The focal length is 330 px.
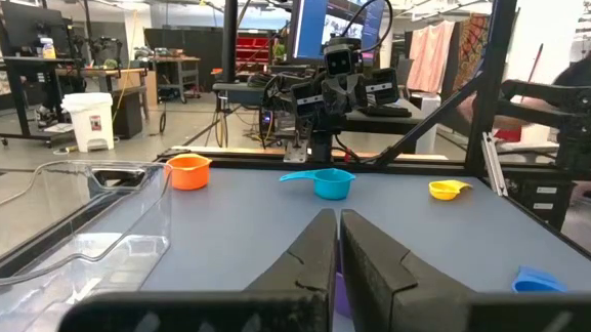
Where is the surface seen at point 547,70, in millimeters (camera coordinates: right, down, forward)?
(2707, -1030, 3427)

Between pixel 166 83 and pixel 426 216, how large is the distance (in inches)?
220.26

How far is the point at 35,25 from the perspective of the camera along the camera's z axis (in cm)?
383.0

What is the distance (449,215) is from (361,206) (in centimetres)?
14.9

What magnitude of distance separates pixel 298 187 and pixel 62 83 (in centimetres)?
508.9

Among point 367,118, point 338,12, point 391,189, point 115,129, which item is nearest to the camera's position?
point 391,189

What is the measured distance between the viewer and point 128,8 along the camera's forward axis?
5049mm

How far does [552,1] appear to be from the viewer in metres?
3.273

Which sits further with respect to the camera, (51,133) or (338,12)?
(51,133)

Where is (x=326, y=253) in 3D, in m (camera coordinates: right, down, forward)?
(0.007, 0.019, 0.073)

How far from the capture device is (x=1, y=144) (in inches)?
156.69

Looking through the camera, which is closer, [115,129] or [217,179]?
[217,179]

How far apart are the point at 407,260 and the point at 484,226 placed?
0.536 m

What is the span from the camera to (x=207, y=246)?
442mm

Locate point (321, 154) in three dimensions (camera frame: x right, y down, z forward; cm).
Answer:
(5.9, -2.7, 76.2)

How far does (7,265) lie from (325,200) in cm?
44.3

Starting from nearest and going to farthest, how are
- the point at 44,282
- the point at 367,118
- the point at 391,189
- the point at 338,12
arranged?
the point at 44,282 → the point at 391,189 → the point at 338,12 → the point at 367,118

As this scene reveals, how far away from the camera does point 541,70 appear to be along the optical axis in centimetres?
345.3

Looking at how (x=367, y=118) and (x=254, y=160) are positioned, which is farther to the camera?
(x=367, y=118)

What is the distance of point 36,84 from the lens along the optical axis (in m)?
4.224

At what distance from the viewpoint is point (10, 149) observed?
382.6 centimetres

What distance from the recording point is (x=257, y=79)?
1.230 metres

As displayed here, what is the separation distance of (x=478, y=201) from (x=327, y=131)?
1.107ft
